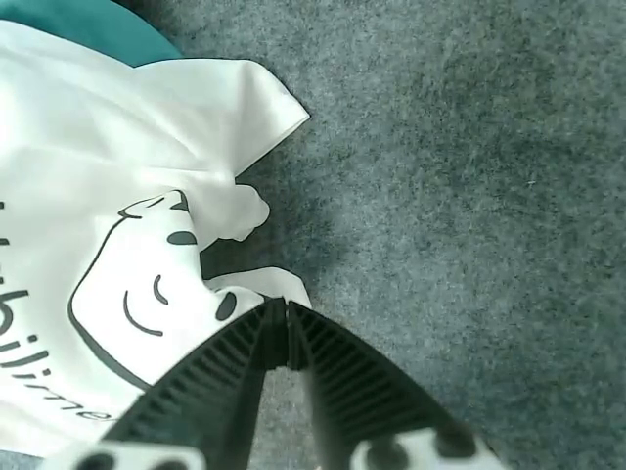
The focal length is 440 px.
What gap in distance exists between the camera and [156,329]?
145 millimetres

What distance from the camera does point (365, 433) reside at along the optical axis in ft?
0.264

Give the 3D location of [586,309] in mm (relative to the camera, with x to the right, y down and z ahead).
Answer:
(144, 39, 232)

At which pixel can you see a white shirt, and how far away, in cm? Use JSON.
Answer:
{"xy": [118, 166], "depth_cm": 16.7}

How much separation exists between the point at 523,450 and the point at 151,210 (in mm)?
230

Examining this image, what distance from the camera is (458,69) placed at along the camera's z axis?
0.228 meters

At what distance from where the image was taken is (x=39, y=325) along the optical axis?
14.8 cm

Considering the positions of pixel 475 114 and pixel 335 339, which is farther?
pixel 475 114

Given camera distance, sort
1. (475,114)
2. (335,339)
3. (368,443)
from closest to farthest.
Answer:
1. (368,443)
2. (335,339)
3. (475,114)

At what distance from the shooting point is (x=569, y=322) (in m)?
0.234

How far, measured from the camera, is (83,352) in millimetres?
156

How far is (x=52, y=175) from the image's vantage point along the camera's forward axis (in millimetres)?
156

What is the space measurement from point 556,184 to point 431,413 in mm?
187

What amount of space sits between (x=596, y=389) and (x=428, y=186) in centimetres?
14.0

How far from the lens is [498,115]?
22.8cm

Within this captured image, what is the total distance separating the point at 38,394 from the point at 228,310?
7.3 cm

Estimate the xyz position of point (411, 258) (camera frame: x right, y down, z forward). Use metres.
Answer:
(0.054, 0.013, 0.240)

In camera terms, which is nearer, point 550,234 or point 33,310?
point 33,310
